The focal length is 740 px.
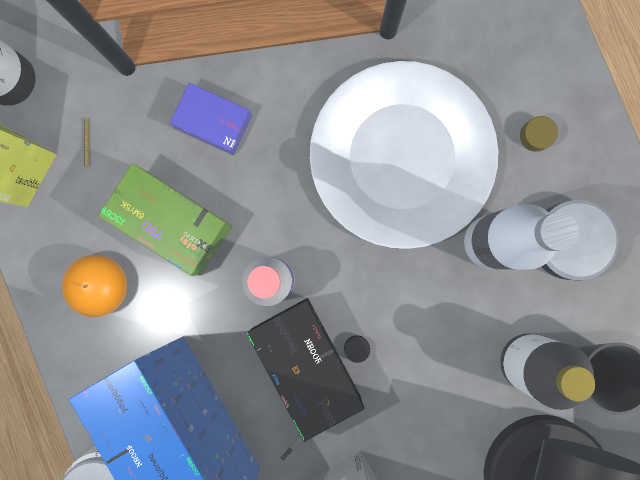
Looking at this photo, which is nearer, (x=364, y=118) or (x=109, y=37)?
(x=109, y=37)

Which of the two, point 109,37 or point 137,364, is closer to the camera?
point 137,364

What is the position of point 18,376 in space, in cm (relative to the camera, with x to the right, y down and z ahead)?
(-64.0, 29.0, 155.9)

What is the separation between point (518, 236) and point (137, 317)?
0.417 meters

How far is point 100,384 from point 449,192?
0.416 metres

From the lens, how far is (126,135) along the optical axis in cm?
81.1

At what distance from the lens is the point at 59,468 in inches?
61.08

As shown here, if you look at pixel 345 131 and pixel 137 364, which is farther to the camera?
pixel 345 131

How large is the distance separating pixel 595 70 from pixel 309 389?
0.468 metres

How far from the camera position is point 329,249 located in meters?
0.806

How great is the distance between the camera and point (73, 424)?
799 millimetres

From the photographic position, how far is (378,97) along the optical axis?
80.4cm

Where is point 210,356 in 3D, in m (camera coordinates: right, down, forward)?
(-0.119, 0.127, 0.802)

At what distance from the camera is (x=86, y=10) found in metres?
0.646

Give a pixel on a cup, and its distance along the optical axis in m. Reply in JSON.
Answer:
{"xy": [615, 377], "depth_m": 0.786}

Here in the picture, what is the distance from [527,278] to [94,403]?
1.540 feet

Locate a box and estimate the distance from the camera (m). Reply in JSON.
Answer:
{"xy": [165, 221], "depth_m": 0.739}

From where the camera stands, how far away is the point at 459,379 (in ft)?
2.625

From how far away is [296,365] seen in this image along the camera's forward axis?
726 mm
